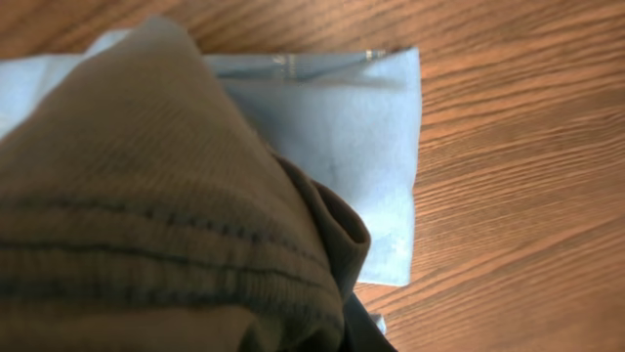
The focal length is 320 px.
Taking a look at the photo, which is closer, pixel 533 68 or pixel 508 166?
pixel 533 68

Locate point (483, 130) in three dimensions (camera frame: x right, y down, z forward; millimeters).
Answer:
(119, -32, 220)

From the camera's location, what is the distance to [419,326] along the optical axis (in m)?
0.286

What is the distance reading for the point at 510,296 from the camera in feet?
0.923

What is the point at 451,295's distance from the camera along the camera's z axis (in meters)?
0.275

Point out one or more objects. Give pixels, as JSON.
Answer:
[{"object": "bunched hem", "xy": [196, 245]}]

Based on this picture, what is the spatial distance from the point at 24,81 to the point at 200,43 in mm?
104

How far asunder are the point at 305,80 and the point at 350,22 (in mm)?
42

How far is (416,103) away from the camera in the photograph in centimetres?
20.4

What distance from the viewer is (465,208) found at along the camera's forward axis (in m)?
0.243

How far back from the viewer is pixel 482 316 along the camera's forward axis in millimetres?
288

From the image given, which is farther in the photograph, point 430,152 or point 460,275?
point 460,275

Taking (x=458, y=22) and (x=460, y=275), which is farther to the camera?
(x=460, y=275)

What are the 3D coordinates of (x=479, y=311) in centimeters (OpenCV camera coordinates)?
(15.0, 12.2, 28.5)

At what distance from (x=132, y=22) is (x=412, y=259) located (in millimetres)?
251

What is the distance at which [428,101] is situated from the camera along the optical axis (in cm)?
20.9

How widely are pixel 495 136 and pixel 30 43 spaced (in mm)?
294

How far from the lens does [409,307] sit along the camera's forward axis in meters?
0.276
